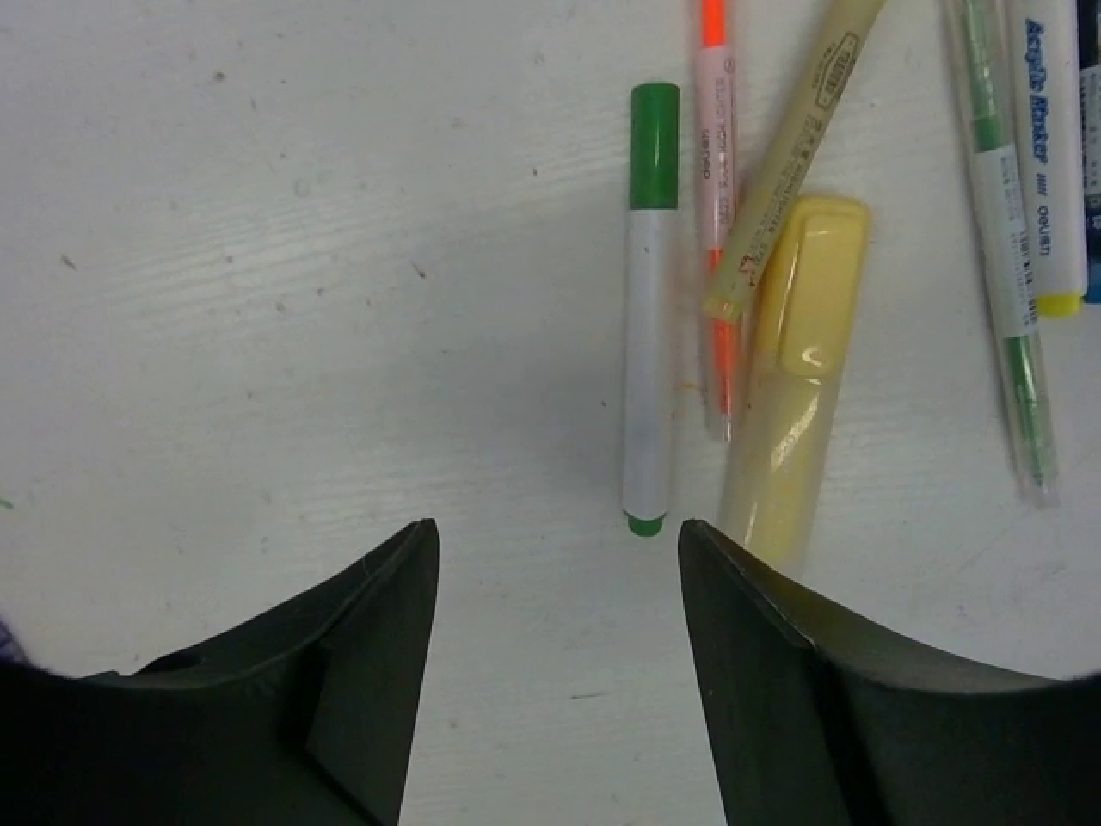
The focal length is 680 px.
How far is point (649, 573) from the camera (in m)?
0.214
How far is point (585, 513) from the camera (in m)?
0.210
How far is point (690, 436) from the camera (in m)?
0.200
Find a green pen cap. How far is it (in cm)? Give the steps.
Location: (656, 102)
Opposite edges: (654, 83), (654, 209)
Size in the image = 209 - 83 = 126 px
Physical size ~ 3.0 cm
Depth = focal length * physical size / size in the image = 680 * 3.0 / 126 = 16.2 cm
